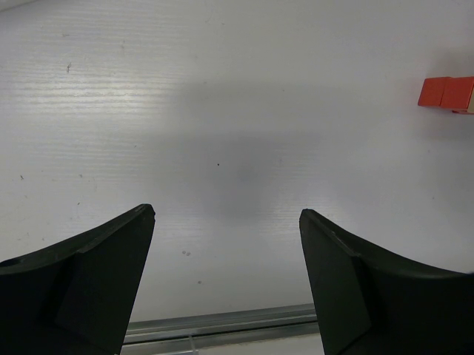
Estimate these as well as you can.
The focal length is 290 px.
Input: In this picture, the red-orange block near (433, 85) is left of the gripper or right?
Output: right
Input: How far must the end effector move forward until its tips are level with the red-orange block near (433, 85) (m)? Just the number.
Output: 0.194
